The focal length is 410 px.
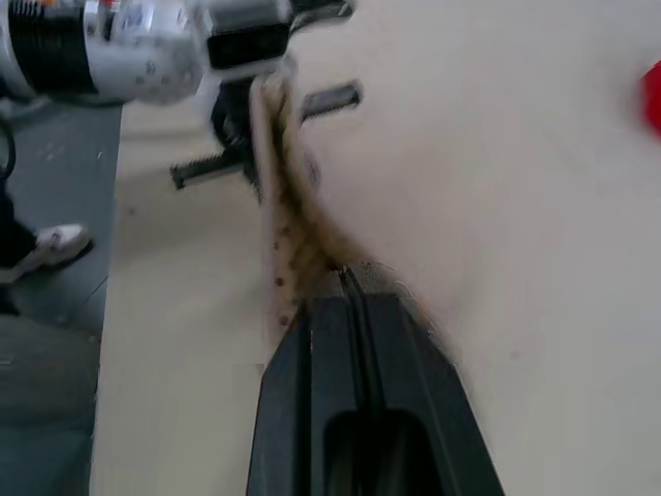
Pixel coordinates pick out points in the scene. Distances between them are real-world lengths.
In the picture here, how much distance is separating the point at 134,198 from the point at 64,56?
0.104 meters

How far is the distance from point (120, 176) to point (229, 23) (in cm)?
18.8

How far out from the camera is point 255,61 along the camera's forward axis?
8.16 inches

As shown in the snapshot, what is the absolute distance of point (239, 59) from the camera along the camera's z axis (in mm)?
204

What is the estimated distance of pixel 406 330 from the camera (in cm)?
6.9

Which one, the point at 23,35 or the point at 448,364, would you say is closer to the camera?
the point at 448,364

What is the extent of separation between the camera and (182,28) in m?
0.266

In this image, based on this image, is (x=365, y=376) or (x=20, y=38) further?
(x=20, y=38)

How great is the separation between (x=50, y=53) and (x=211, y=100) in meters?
0.118

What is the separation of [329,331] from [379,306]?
11mm

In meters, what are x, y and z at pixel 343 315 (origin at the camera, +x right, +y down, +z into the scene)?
(0.003, 0.012, 0.071)

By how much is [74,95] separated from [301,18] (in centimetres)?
17.9

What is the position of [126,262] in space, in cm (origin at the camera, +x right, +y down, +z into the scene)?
(-13.9, 1.3, 28.4)

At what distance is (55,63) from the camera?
26.5 cm

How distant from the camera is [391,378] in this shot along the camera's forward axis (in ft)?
0.202

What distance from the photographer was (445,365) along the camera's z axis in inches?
2.54

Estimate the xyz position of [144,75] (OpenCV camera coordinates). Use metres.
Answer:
(-0.123, -0.115, 0.276)

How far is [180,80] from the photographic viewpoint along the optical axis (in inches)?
11.16

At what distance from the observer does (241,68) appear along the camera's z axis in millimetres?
209

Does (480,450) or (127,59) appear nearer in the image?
(480,450)

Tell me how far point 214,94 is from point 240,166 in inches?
1.72
